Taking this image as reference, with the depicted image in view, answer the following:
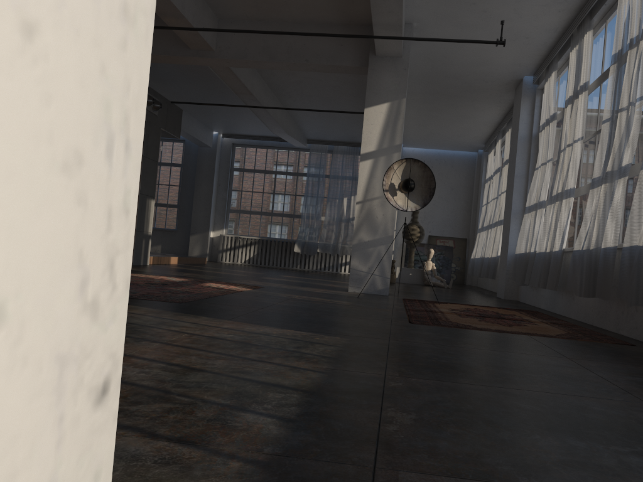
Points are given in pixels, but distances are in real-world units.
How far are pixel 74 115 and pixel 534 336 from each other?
15.0 feet

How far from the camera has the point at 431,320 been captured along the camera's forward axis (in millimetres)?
4945

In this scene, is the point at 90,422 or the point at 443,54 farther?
the point at 443,54

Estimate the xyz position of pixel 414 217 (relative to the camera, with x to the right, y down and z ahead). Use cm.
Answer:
(171, -88, 1377)

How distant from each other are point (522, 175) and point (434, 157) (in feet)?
23.4

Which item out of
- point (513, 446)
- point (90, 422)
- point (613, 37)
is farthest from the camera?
point (613, 37)

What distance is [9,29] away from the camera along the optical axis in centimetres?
25

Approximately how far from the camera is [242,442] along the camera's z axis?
1429mm

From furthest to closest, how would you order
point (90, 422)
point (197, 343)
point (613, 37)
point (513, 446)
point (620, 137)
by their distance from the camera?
point (613, 37)
point (620, 137)
point (197, 343)
point (513, 446)
point (90, 422)

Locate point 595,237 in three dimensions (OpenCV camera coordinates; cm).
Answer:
(252, -16, 560)

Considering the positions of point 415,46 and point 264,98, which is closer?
point 415,46

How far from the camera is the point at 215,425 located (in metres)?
1.55

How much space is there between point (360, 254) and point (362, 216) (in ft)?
1.84

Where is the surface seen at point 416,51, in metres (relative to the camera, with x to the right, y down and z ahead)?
(1.17, -3.31, 9.11)

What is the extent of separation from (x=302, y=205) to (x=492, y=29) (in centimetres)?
976

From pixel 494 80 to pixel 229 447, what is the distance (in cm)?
1001

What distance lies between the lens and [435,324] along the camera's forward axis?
468 cm

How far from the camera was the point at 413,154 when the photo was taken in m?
16.9

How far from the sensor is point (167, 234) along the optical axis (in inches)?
693

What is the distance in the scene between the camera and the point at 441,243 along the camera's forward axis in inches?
659

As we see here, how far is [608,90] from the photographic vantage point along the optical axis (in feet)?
19.9

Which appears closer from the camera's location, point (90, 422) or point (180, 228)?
point (90, 422)

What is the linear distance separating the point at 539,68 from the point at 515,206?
236 centimetres
